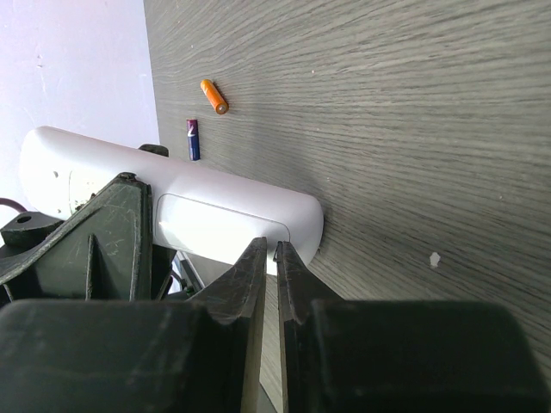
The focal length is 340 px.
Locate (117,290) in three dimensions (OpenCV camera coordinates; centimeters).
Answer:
(-7.7, 4.1, 16.1)

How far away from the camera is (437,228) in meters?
0.105

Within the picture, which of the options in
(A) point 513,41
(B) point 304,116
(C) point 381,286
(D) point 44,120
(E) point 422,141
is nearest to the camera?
(A) point 513,41

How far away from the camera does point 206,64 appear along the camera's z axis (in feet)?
0.962

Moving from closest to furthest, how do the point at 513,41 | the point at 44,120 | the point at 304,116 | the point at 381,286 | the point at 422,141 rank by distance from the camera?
1. the point at 513,41
2. the point at 422,141
3. the point at 381,286
4. the point at 304,116
5. the point at 44,120

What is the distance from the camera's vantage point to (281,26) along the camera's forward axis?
17.0 centimetres

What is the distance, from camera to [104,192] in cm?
13.8

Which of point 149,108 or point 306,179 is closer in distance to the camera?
point 306,179

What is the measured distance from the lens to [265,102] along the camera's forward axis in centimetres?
20.0

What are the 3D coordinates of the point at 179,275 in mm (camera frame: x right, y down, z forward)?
(-165, 118, 571)

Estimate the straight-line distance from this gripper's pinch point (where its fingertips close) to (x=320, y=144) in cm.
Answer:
5.2

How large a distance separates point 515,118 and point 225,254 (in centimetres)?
11.6

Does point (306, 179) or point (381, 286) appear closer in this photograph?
point (381, 286)

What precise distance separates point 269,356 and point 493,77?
0.794ft

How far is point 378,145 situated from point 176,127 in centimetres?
38.2

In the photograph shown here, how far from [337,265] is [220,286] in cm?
8.1

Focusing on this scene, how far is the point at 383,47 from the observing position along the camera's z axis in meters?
0.113

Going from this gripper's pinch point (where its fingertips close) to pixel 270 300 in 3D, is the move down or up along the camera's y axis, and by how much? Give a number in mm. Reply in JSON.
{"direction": "down", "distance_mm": 50}

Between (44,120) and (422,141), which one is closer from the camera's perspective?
(422,141)

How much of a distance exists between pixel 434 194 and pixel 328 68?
0.072m

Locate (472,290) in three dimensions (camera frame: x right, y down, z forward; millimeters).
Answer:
(57, 25, 97)

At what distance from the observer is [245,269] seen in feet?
0.342

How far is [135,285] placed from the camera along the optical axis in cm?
15.2

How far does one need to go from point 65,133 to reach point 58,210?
0.116ft

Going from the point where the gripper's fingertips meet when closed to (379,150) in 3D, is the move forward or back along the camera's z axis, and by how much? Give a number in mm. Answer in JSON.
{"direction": "back", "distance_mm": 27}

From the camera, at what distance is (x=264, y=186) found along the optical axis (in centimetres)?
15.6

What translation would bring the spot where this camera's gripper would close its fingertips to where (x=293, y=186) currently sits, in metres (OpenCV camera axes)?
(0.012, -0.029, 0.036)
